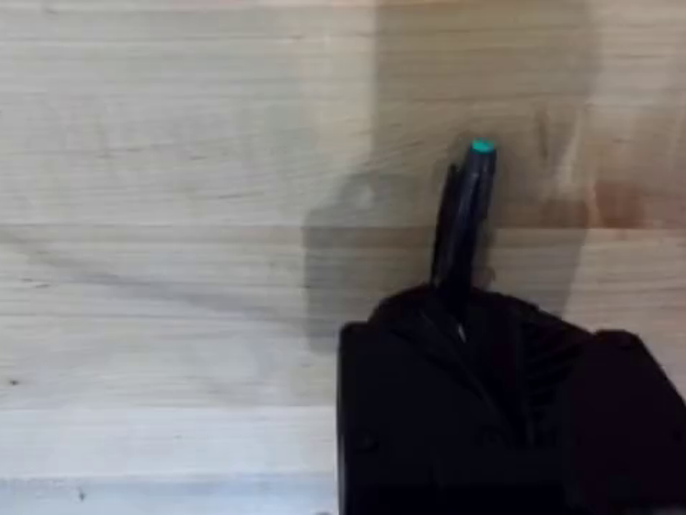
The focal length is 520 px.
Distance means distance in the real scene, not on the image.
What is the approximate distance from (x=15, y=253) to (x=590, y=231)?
216mm

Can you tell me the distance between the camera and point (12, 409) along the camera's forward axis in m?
0.227

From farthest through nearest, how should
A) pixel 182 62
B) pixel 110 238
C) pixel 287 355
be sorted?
pixel 287 355
pixel 110 238
pixel 182 62

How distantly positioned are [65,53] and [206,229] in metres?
0.070

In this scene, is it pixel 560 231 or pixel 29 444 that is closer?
pixel 560 231

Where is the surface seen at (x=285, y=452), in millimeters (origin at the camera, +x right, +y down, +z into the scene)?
(-28, 95, 252)

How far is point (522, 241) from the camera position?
0.657 ft

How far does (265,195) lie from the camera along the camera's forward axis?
185 millimetres

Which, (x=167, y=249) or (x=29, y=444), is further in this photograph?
(x=29, y=444)

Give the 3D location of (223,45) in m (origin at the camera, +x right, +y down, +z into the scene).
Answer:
(-0.037, -0.065, 0.159)

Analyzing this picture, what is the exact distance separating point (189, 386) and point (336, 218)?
103mm

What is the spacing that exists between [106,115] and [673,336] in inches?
9.53

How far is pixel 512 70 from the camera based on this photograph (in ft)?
0.554

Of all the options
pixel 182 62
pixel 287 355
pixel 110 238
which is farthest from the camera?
pixel 287 355

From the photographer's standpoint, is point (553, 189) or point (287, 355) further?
point (287, 355)

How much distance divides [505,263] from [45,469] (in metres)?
0.235

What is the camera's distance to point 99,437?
23.9 centimetres

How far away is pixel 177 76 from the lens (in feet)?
0.534

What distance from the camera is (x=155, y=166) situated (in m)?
0.176

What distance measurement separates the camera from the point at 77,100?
16.4 centimetres

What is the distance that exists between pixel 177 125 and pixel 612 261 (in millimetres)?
170

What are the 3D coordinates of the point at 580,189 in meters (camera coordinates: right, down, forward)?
(0.086, -0.025, 0.191)

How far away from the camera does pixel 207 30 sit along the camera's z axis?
157mm
